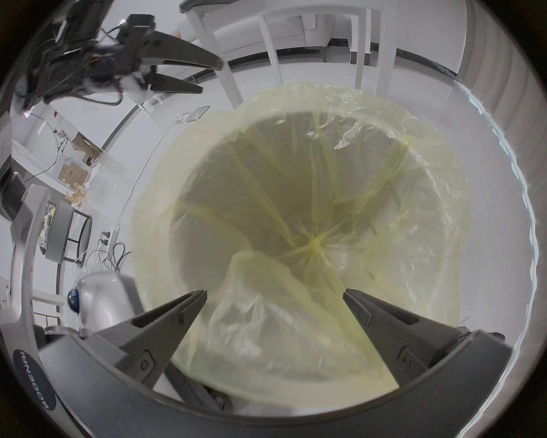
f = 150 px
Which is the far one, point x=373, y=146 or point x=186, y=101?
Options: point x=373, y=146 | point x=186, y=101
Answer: point x=186, y=101
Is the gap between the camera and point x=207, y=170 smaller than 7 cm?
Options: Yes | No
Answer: No
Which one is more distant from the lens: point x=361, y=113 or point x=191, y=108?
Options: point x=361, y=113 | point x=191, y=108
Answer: point x=191, y=108
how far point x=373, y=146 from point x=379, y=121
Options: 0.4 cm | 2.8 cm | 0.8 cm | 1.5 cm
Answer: 2.8 cm
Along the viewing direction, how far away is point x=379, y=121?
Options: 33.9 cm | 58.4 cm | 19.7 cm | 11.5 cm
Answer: 11.5 cm
